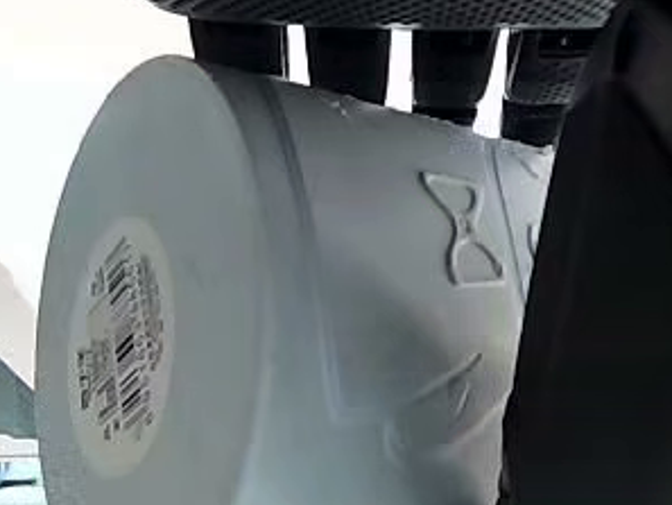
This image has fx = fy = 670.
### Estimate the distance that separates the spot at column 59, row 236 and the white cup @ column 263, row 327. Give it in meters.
around 0.057 m

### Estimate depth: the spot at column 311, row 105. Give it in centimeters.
around 8.7 cm

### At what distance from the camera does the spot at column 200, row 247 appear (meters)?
around 0.082 m

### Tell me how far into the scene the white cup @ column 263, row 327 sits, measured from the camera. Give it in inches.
around 2.8 in

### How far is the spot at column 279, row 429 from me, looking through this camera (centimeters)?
around 7.2 cm

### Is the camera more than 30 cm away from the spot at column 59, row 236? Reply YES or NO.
NO

